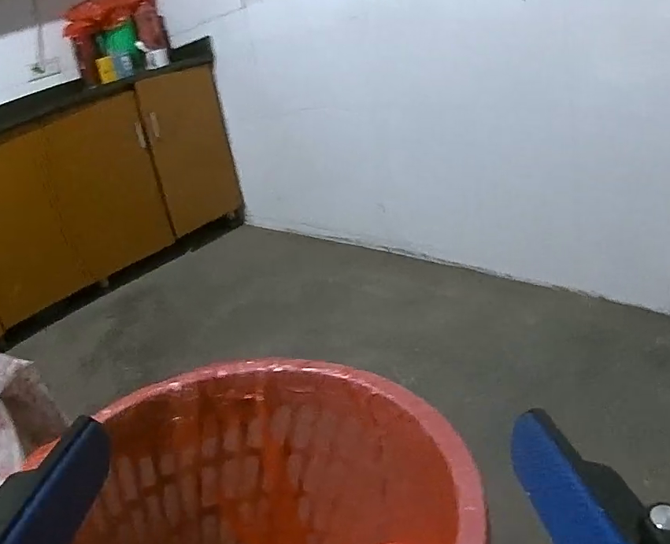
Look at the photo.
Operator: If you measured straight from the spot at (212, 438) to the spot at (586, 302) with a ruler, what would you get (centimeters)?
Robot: Around 113.8 cm, point to point.
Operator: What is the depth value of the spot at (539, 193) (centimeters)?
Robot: Somewhere near 119.1 cm.
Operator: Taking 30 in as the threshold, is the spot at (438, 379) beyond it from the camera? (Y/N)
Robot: Y
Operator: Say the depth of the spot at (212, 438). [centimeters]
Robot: Close to 35.8 cm.
